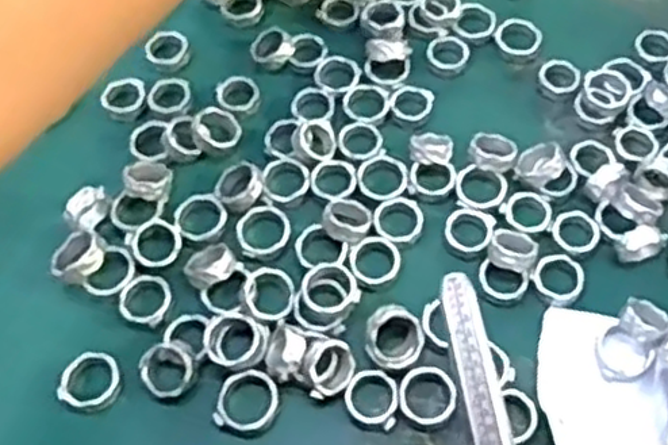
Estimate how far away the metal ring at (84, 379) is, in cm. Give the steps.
Endpoints: (56, 384), (121, 384)
Real span: about 2.5 cm
Apparent span = 121 - 56 = 65 px
Focal length: about 860 px
Depth = focal length * real span / apparent span = 860 * 2.5 / 65 = 33.1 cm
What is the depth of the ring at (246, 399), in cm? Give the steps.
Endpoints: (247, 369), (247, 437)
Real span: about 2.6 cm
Apparent span = 437 - 369 = 68 px
Depth = focal length * real span / apparent span = 860 * 2.6 / 68 = 32.9 cm
